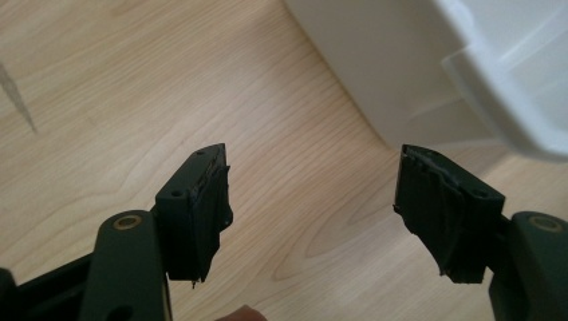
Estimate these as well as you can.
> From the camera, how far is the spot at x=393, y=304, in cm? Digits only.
21.2
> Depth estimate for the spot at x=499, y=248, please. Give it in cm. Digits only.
7.0
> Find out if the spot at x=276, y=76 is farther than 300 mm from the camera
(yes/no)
No
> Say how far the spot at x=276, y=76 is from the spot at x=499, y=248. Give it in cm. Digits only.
17.5
